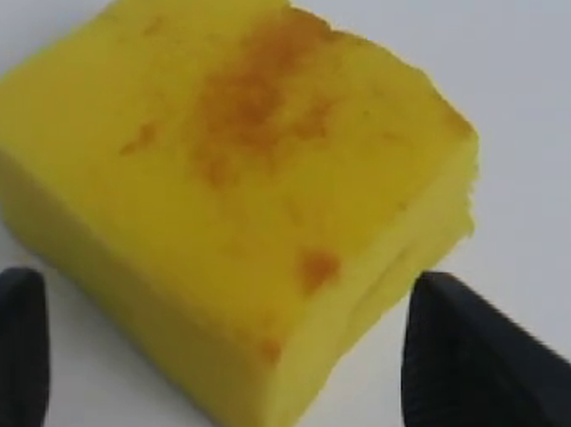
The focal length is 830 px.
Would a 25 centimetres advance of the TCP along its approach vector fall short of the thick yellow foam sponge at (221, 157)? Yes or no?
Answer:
No.
